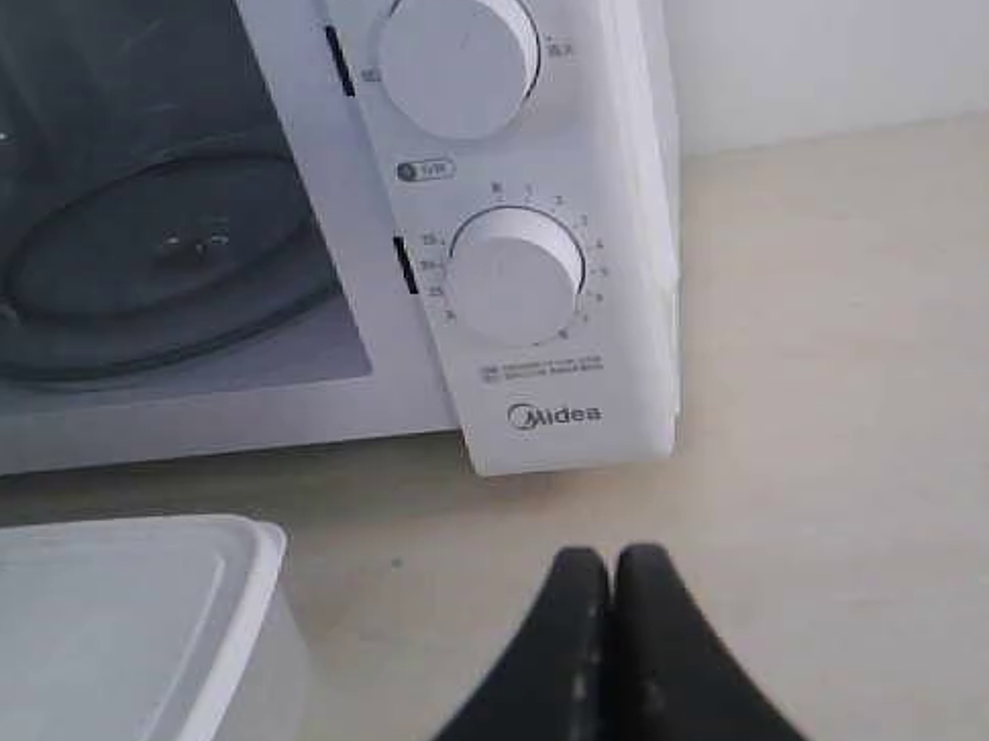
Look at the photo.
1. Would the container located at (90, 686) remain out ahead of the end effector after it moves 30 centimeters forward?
nope
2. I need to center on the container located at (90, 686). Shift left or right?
left
